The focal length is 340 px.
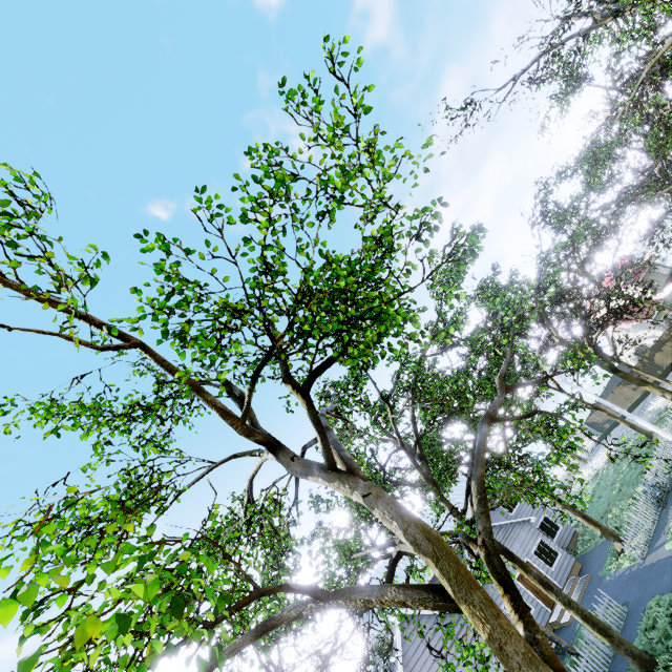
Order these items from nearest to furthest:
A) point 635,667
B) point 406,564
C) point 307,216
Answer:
1. point 307,216
2. point 635,667
3. point 406,564

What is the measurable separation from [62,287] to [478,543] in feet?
22.7

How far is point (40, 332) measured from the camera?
4.79m

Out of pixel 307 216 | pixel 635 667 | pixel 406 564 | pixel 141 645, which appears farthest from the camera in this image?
pixel 406 564

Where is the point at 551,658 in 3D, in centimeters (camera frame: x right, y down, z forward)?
(250, 375, 390)

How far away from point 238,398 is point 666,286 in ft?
170

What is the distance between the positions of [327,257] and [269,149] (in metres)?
1.96

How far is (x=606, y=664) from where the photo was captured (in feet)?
42.9

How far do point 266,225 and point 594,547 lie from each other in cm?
2829

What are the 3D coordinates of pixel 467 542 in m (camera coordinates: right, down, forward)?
(2.08, 3.26, 5.31)

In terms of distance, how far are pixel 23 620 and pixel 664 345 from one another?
157 ft

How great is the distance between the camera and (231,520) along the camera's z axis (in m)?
13.1

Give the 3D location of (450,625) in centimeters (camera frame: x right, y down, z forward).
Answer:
(284, 716, 831)

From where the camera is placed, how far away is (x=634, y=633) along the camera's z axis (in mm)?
12883

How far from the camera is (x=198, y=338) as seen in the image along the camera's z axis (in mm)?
4555

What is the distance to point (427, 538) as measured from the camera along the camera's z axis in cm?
468

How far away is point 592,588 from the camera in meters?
18.0

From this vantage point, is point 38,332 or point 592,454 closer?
point 38,332

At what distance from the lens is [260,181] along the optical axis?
14.7 feet

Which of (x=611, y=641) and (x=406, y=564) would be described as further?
(x=406, y=564)

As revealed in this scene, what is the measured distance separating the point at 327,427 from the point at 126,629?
222 inches

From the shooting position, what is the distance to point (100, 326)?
5953 millimetres

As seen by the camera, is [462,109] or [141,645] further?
[462,109]
